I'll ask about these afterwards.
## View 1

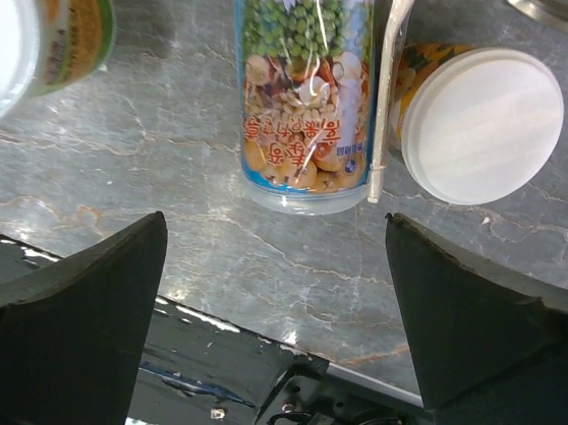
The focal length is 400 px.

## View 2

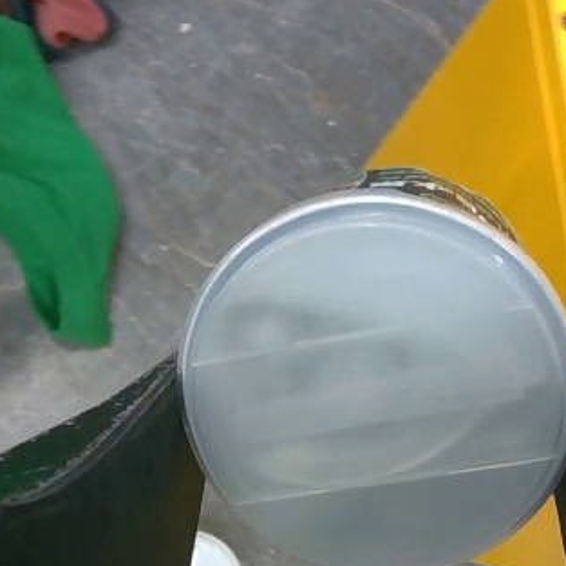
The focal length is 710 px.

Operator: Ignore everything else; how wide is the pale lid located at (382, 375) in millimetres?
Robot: About 69 mm.
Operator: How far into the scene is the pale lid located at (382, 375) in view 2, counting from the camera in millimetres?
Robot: 120 mm, roughly.
